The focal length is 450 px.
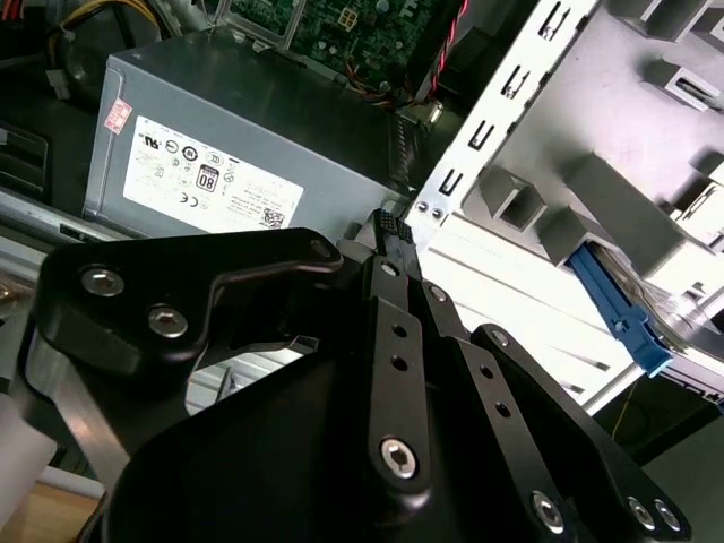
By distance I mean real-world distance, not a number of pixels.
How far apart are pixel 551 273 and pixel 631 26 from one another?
7.99 inches

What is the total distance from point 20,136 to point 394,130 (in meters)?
0.20

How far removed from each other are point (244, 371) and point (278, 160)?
35.2 centimetres

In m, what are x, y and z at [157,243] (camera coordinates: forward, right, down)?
(0.087, -0.040, -0.005)

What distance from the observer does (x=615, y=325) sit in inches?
11.20

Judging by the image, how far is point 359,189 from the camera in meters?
0.21

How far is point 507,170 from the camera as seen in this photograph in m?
0.35

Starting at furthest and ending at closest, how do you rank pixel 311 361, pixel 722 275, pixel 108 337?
1. pixel 722 275
2. pixel 311 361
3. pixel 108 337

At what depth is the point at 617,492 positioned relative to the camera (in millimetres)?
81

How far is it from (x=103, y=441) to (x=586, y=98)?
361 millimetres

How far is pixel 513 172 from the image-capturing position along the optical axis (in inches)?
14.02

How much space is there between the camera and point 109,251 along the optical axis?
7.9cm

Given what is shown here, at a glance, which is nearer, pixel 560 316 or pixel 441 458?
pixel 441 458

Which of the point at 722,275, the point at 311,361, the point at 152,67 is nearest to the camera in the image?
the point at 311,361

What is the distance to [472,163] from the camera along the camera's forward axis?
0.18 metres

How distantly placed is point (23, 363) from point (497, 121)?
163 mm

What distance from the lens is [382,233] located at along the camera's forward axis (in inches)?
5.96

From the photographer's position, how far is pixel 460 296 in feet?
1.41

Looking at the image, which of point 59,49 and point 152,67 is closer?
point 152,67

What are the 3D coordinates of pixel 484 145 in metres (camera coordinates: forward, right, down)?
(0.177, 0.049, -0.049)

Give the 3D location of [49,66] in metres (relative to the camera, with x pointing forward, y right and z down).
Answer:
(0.314, -0.221, -0.144)

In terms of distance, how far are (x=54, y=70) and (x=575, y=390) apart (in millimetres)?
562
